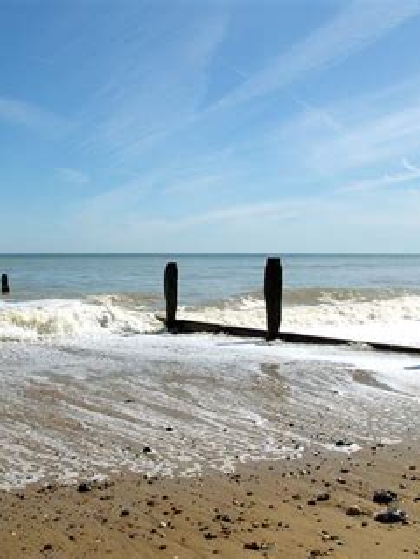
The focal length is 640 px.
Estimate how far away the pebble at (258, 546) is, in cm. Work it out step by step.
Endpoints: (244, 544), (269, 547)
Actual span ≈ 14.2 cm
Apparent span = √((269 − 244)² + (547 − 544)²) = 25 px
Depth = focal length × actual span / apparent span = 640 × 14.2 / 25 = 363.5 cm
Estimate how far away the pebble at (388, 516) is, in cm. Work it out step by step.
Endpoints: (374, 518), (406, 515)
Actual span ≈ 19.7 cm
Apparent span = √((406 − 374)² + (518 − 515)²) = 32 px
Depth = focal length × actual span / apparent span = 640 × 19.7 / 32 = 394.0 cm
